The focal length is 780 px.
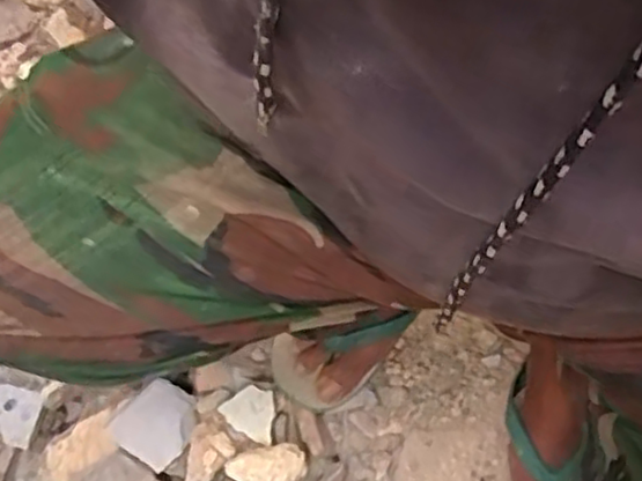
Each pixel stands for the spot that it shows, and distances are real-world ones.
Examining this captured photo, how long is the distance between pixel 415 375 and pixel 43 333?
17.27 inches

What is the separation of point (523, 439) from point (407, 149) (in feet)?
1.527

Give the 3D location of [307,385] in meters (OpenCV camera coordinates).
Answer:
(-0.013, 0.142, 0.767)

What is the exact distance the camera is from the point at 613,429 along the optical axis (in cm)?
57.8

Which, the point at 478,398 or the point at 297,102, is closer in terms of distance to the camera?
the point at 297,102

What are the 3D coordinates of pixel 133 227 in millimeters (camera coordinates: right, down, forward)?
(-100, -7, 435)

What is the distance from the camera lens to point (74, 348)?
0.444 meters

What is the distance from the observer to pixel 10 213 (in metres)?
0.424

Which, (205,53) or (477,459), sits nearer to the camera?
(205,53)

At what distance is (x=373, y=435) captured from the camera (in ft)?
2.547

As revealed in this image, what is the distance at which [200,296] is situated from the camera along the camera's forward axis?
0.447 metres

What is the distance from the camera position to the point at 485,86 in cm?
26.5

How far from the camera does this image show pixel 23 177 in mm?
426

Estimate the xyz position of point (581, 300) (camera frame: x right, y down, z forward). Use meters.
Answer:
(0.119, 0.027, 0.347)

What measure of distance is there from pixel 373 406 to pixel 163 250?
412 mm

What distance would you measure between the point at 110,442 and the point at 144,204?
0.453 metres

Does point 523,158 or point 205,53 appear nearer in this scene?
point 523,158

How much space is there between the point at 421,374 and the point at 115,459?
1.034ft

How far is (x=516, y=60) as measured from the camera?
24.5cm

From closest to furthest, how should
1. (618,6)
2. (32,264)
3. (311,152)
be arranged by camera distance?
(618,6)
(311,152)
(32,264)

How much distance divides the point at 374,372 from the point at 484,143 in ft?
1.774

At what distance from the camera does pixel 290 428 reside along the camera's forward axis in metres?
0.785

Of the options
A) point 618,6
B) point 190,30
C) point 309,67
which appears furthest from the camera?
point 190,30
